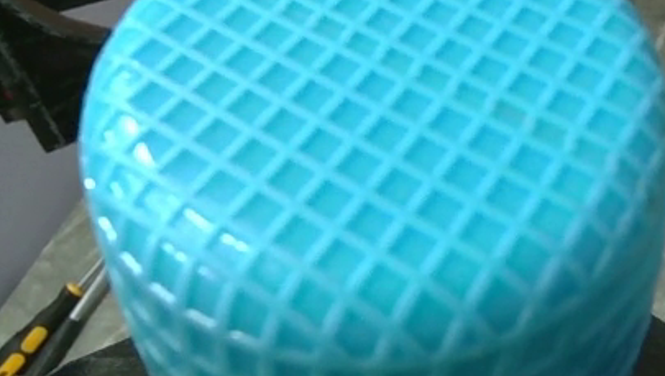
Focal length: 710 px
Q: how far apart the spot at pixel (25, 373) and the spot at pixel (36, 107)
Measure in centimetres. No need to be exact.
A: 35 cm
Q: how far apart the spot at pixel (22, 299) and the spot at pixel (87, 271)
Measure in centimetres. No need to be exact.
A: 8 cm
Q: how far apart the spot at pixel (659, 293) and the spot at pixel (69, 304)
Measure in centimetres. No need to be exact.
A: 50 cm
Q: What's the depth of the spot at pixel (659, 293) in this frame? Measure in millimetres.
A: 439 mm
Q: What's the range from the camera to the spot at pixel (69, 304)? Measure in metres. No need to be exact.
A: 0.69 m
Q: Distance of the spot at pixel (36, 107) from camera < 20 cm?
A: no
